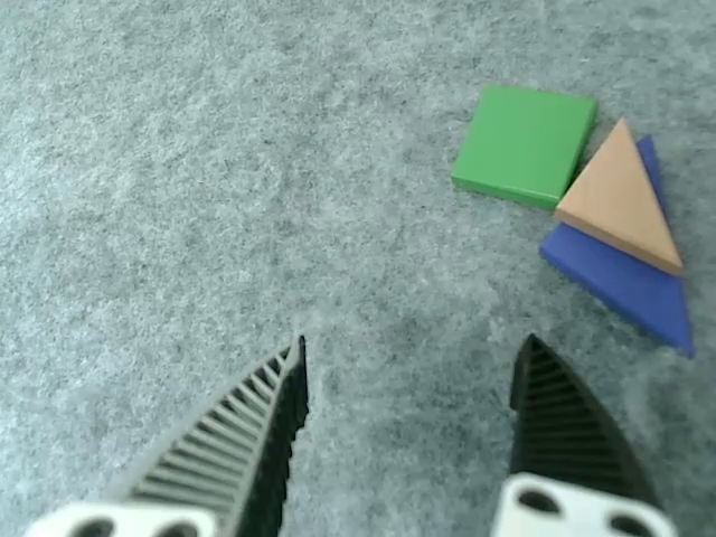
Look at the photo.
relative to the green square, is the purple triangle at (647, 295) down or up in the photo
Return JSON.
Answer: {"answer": "down"}
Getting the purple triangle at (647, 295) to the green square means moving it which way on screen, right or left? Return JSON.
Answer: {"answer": "left"}
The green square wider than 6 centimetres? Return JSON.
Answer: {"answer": false}
